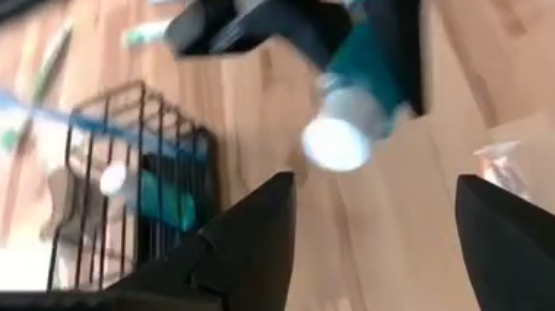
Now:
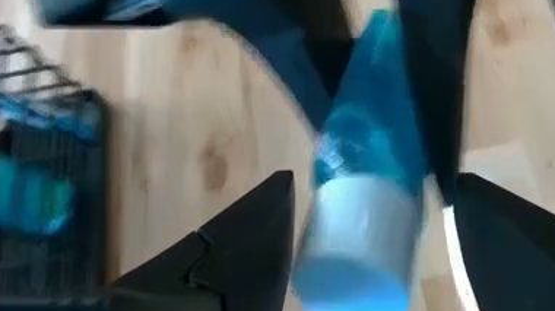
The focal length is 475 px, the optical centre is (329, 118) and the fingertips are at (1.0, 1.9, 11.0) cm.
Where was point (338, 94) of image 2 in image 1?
[335, 53]
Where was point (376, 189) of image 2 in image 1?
[357, 92]
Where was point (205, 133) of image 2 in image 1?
[287, 146]
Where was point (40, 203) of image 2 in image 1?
[175, 207]
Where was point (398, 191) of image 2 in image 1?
[371, 95]
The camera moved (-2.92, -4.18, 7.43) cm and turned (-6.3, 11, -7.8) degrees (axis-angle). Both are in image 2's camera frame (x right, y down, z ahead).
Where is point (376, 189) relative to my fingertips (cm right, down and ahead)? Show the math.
In image 1: (357, 92)
Lens distortion: small
With the camera's turn undone = (357, 92) rotated by (6.3, -11, 7.8) degrees = (272, 37)
Disparity in y = 37 - 189 = -152 px
Pixels from centre = 37 - 118 = -81 px
Depth = (focal length * move down - pixels from centre * move ahead) / disparity = (475 * (-4.18) - (-81) * 7.43) / (-152) = (-1985.5 - (-601.83)) / (-152) = -1383.67 / (-152) = 9.1 cm
Right of the camera = (x - centre x) * depth / focal length = (376 - 329) * 9.1 / 475 = 0.9 cm
Down from the camera = (y - centre y) * depth / focal length = (189 - 118) * 9.1 / 475 = 1.4 cm
From the fingertips = (right, down, depth) - fingertips = (0.9, 1.4, 9.1) - (1.0, 1.9, 11.0) = (-0.1, -0.5, -1.9) cm
Between the fingers? maybe
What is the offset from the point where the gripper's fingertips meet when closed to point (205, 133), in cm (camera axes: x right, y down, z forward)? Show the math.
In image 1: (287, 146)
Lens distortion: small
With the camera's turn undone = (287, 146) rotated by (6.3, -11, 7.8) degrees = (193, 81)
Disparity in y = 81 - 133 = -52 px
Pixels from centre = 81 - 118 = -37 px
Depth = (focal length * move down - pixels from centre * move ahead) / disparity = (475 * (-4.18) - (-37) * 7.43) / (-52) = (-1985.5 - (-274.91)) / (-52) = -1710.59 / (-52) = 32.9 cm
Right of the camera = (x - centre x) * depth / focal length = (205 - 329) * 32.9 / 475 = -8.6 cm
Down from the camera = (y - centre y) * depth / focal length = (133 - 118) * 32.9 / 475 = 1.0 cm
From the fingertips = (right, down, depth) - fingertips = (-8.6, 1.0, 32.9) - (1.0, 1.9, 11.0) = (-9.6, -0.9, 21.9) cm
Between the fingers? no
